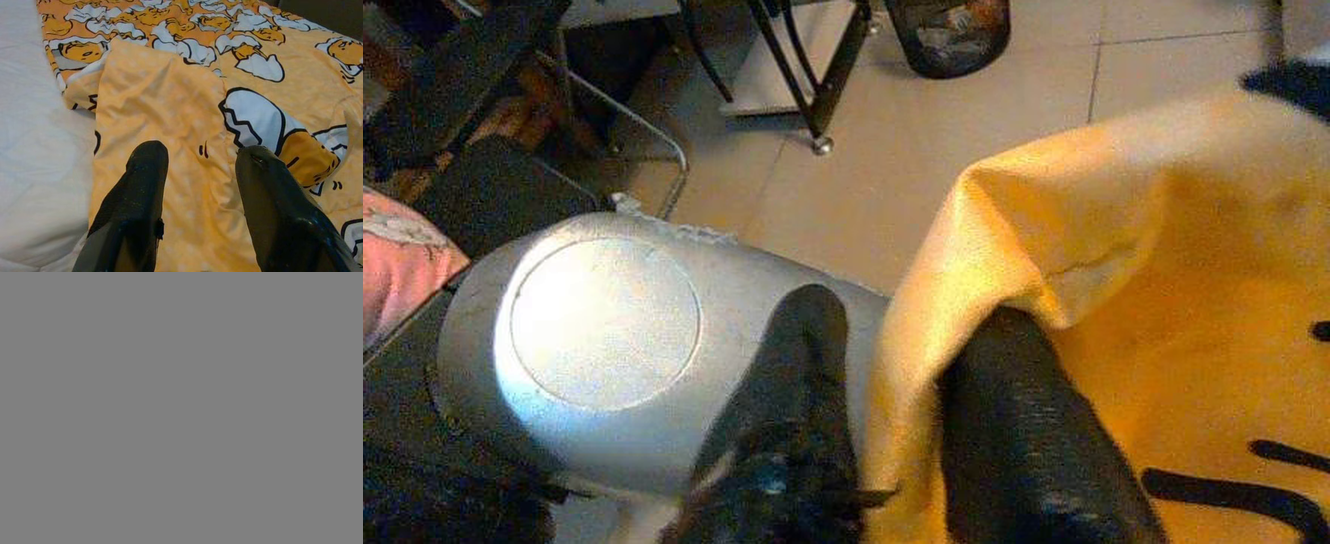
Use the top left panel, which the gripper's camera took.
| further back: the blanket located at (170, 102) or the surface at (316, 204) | The blanket located at (170, 102) |
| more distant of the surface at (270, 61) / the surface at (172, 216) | The surface at (270, 61) |
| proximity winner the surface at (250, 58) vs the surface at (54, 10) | The surface at (250, 58) |
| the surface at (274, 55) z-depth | 61 cm |
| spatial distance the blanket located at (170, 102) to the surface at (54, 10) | 73 cm |
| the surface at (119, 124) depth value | 33 cm |
